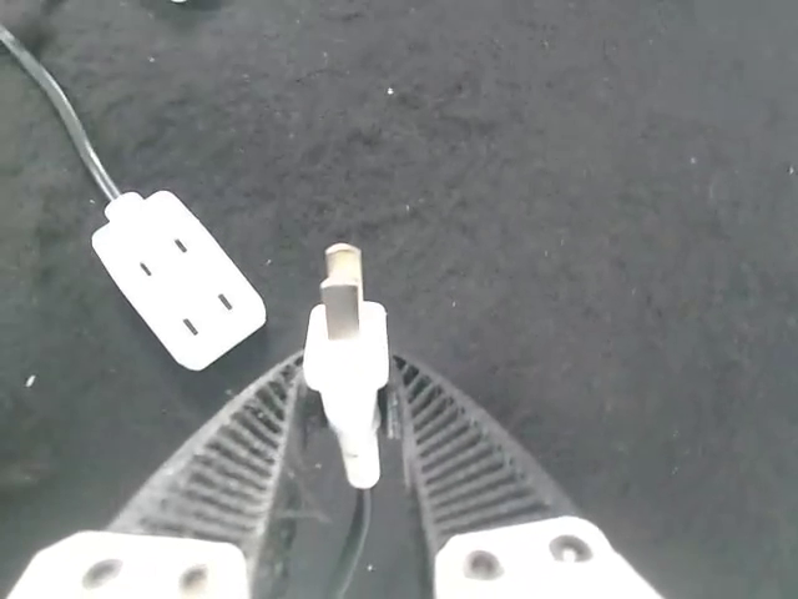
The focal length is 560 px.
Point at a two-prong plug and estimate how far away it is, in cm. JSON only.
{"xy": [347, 340], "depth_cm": 11.4}
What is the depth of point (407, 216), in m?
0.200
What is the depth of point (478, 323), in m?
0.194
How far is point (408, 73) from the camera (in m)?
0.214
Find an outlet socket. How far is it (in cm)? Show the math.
Location: (180, 292)
Endpoints: (115, 199), (233, 348)
Size in the image = √((233 − 115)² + (348 − 199)²) = 190 px
Real size ≈ 5.9 cm
Distance from the camera = focal length × real size / size in the image = 560 × 5.9 / 190 = 17.4 cm
